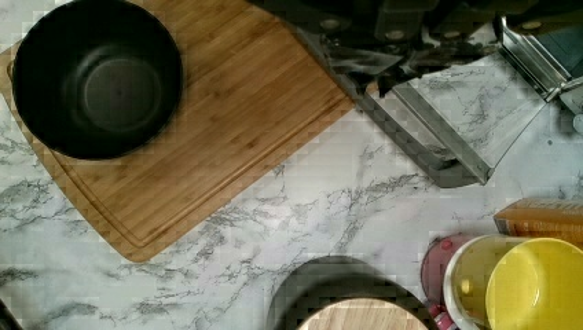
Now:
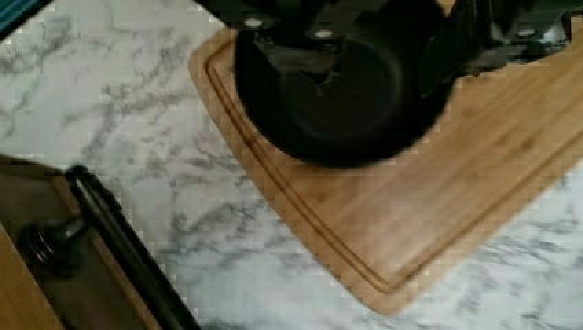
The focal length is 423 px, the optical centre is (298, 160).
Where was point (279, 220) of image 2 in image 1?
[64, 195]
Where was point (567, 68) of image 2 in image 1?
[285, 89]
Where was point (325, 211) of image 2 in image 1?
[99, 188]
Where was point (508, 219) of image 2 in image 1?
[232, 195]
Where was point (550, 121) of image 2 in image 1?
[269, 127]
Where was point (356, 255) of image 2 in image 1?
[120, 220]
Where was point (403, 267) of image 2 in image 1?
[154, 229]
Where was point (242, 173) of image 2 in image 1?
[36, 158]
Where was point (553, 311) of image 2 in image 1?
[261, 258]
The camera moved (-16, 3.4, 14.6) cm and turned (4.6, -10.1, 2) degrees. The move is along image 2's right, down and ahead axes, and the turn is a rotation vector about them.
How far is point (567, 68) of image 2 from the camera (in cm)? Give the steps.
In image 1: (285, 89)
Lens distortion: small
Corrected for the turn = (285, 89) rotated by (-4.6, 10.1, -2) degrees = (358, 122)
Disparity in x = 358 - 567 = -209 px
Pixels from centre = 358 - 298 = 60 px
Depth = (focal length * move right - pixels from centre * move ahead) / disparity = (423 * (-16) - 60 * 14.6) / (-209) = (-6768 - 876) / (-209) = -7644 / (-209) = 36.6 cm
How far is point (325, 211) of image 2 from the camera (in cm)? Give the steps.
In image 1: (99, 188)
Lens distortion: small
Corrected for the turn = (99, 188) rotated by (-4.6, 10.1, -2) degrees = (184, 225)
Disparity in x = 184 - 325 = -141 px
Pixels from centre = 184 - 298 = -114 px
Depth = (focal length * move right - pixels from centre * move ahead) / disparity = (423 * (-16) - (-114) * 14.6) / (-141) = (-6768 - (-1664.4)) / (-141) = -5103.6 / (-141) = 36.2 cm
